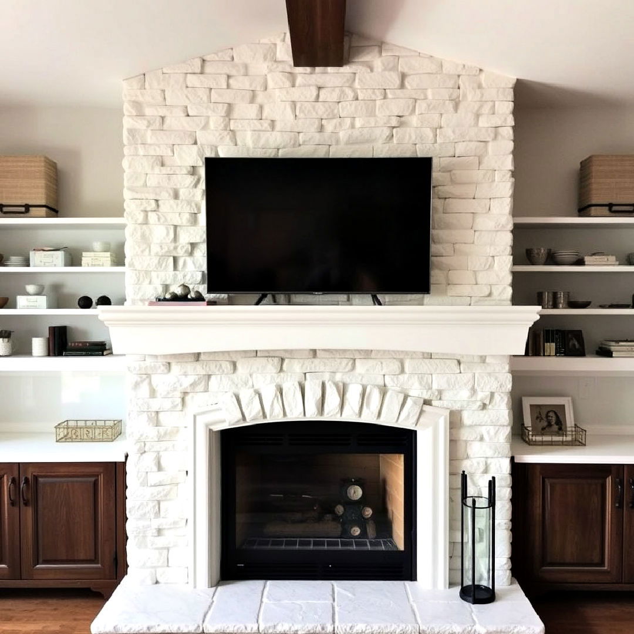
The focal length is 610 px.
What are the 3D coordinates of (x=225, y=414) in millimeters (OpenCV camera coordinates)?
(-437, 462, 2914)

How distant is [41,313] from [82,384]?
0.49 m

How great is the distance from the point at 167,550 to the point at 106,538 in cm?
32

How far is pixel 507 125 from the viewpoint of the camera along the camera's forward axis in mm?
2910

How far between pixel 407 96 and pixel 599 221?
120 centimetres

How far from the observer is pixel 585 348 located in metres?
3.44

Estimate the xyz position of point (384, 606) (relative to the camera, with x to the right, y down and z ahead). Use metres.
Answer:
(0.30, 1.29, 2.73)

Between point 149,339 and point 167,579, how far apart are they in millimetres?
1174

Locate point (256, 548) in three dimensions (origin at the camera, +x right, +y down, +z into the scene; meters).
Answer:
(-0.30, 1.15, 3.04)

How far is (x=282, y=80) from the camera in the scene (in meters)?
2.91

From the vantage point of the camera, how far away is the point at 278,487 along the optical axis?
3.18m

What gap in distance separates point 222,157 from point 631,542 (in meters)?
2.71

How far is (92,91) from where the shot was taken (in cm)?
319

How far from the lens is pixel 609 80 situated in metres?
2.99

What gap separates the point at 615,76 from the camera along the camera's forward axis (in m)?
2.95

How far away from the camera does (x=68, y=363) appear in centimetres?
323

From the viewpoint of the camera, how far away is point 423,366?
2.93 meters

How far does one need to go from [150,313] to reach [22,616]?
1.59 m
